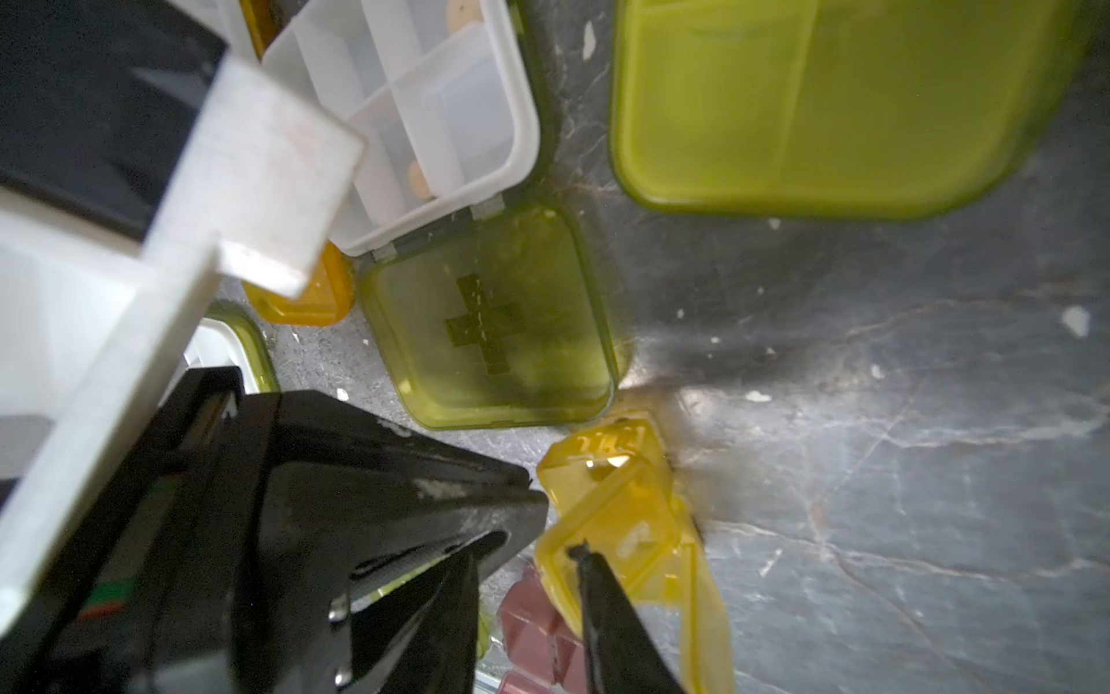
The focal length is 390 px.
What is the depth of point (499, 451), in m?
0.17
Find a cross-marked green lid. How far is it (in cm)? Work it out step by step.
Position in the image: (483, 309)
Edge pixels: (454, 228), (524, 425)
Span in pixels = sqrt((524 - 454)^2 + (425 - 228)^2) = 209 px
Physical span ≈ 7.3 cm
Distance from the camera = focal length * physical span / span in pixels = 390 * 7.3 / 209 = 13.6 cm
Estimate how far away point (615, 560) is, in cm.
10.7
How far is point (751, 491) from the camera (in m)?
0.13
